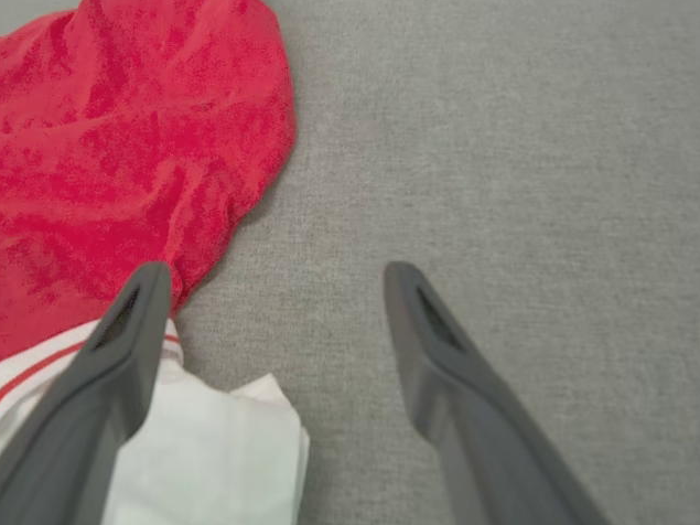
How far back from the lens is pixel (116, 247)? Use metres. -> around 0.207 metres
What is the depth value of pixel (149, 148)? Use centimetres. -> around 24.0 centimetres
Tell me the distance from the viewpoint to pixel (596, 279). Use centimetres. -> around 21.8 centimetres
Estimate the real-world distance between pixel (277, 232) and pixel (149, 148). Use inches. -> around 3.0 inches
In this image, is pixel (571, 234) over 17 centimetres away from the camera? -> yes
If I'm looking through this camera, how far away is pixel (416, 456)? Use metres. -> around 0.182 metres
